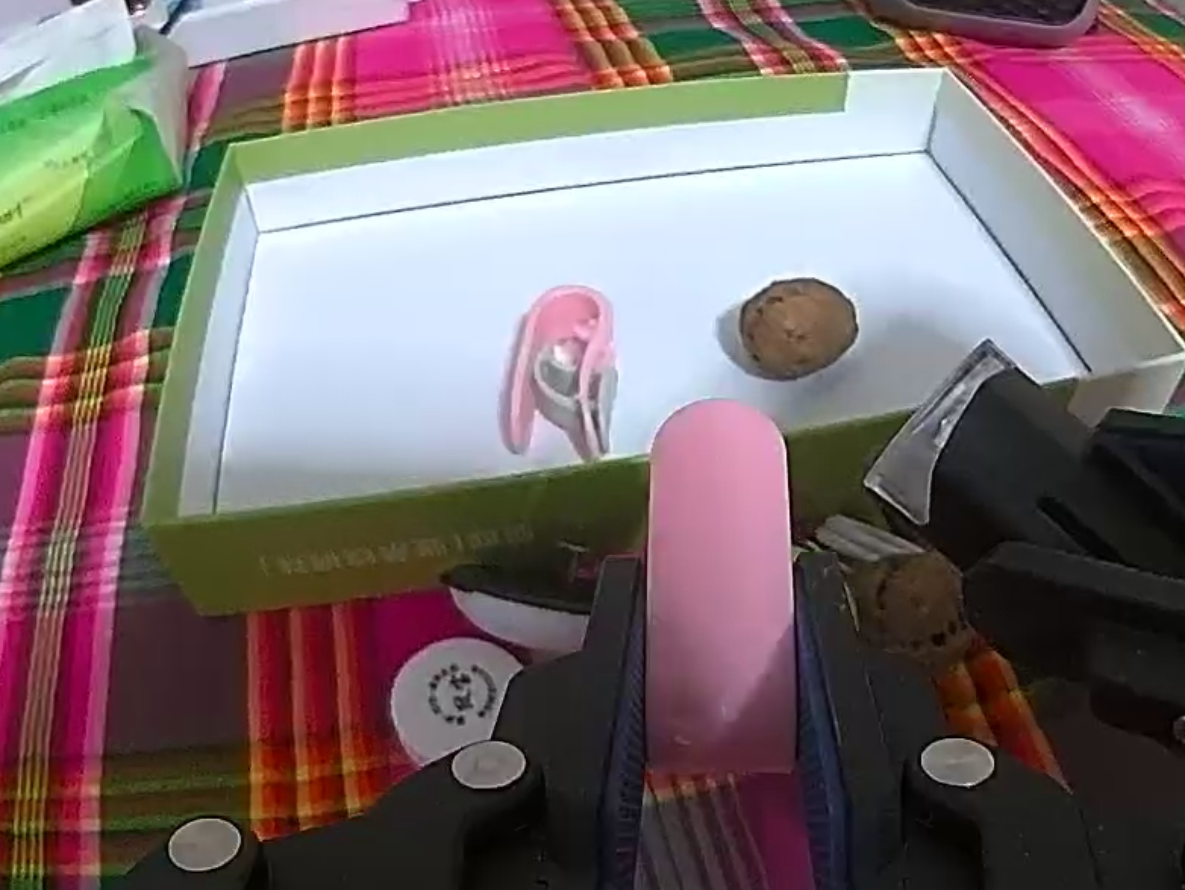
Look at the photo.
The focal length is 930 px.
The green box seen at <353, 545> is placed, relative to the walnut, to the left in this shot.
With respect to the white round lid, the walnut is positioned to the right in the frame.
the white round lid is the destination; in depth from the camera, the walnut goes closer
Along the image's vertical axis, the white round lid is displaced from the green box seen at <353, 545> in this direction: down.
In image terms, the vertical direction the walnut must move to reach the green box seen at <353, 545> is down.
